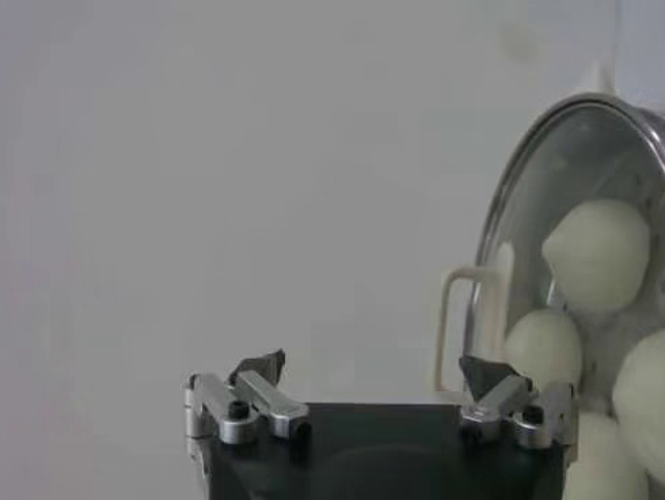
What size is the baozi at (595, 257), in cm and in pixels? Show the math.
True size ≈ 7.9 cm
Opposite edges: (595, 200), (595, 313)
Apparent size = 313 − 200 = 113 px
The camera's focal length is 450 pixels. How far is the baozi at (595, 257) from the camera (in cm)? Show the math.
Distance = focal length × true size / apparent size = 450 × 7.9 / 113 = 31.5 cm
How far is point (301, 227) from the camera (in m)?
0.58
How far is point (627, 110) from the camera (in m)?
0.21
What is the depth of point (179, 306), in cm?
57.9
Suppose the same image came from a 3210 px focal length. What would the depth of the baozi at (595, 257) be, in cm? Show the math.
Distance = focal length × true size / apparent size = 3210 × 7.9 / 113 = 224.4 cm
